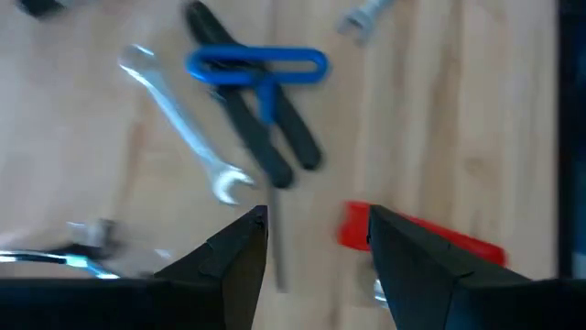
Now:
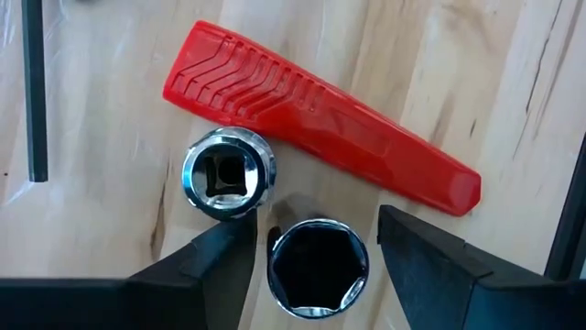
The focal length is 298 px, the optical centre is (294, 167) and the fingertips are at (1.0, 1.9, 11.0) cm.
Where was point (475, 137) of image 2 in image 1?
[495, 229]
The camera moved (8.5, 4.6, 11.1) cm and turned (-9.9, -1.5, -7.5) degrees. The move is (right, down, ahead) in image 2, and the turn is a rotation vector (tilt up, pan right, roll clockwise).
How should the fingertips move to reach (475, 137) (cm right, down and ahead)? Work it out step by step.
In image 1: (495, 229)
Lens distortion: small
Corrected for the turn = (495, 229) rotated by (9.9, 1.5, 7.5) degrees = (494, 203)
Shift in y = 203 - 137 = 66 px
Pixels from centre = 203 - 167 = 36 px
Depth = (focal length · move down - pixels from centre · move ahead) / shift = (298 · 4.6 - 36 · 11.1) / 66 = (1370.8 - 399.6) / 66 = 971.2 / 66 = 14.7 cm
Right of the camera = (x - centre x) · depth / focal length = (475 - 294) · 14.7 / 298 = 8.9 cm
Down from the camera = (y - centre y) · depth / focal length = (137 - 167) · 14.7 / 298 = -1.5 cm
From the fingertips = (right, down, depth) - fingertips = (8.9, -1.5, 14.7) - (1.0, 1.9, 11.0) = (7.9, -3.4, 3.7) cm
Between the fingers? no
